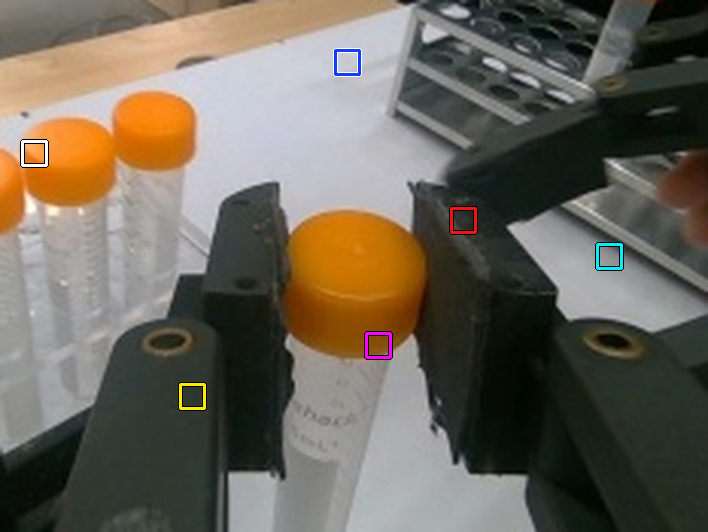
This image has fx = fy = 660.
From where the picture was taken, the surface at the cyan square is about 36.2 cm away.
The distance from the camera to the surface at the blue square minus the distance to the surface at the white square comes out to 33.5 cm.
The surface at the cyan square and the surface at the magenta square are 29.3 cm apart.
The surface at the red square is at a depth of 9.8 cm.
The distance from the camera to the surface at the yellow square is 6.4 cm.
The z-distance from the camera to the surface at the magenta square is 9.9 cm.
